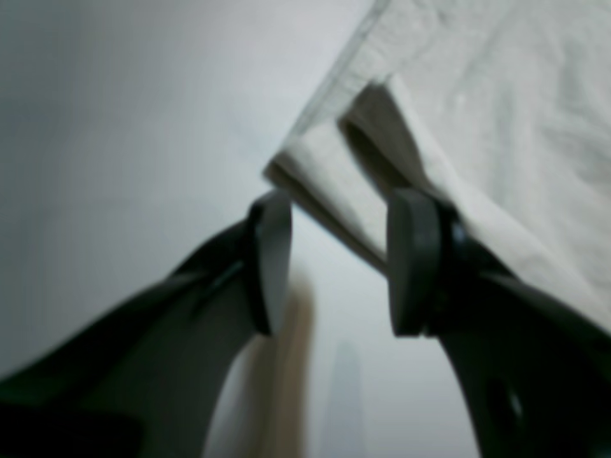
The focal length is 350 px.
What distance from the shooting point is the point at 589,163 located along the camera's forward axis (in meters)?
0.201

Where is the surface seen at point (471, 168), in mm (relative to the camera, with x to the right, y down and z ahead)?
(97, -35, 192)

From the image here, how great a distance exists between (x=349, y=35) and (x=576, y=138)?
15.7cm

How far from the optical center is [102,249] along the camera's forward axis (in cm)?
16.9

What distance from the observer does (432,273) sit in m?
0.082

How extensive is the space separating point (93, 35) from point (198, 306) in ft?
0.591

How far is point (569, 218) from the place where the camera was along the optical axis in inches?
7.64

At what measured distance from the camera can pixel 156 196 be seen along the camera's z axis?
0.573 ft

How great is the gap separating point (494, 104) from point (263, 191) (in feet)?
0.489

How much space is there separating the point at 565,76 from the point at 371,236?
6.79 inches

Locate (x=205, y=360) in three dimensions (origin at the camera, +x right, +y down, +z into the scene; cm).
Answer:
(-2.1, 2.8, 7.6)

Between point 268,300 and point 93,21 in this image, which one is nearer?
point 268,300

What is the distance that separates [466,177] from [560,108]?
8.6 cm

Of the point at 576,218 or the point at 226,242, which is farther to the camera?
the point at 576,218

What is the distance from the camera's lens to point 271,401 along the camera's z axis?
6.50 inches

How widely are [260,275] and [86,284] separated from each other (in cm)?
11.8

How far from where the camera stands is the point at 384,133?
18.5 centimetres

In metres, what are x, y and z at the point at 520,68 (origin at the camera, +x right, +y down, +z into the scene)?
(0.136, -0.102, 0.205)

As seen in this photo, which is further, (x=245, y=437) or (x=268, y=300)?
(x=245, y=437)

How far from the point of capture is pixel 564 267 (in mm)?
189

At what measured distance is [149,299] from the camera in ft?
0.225
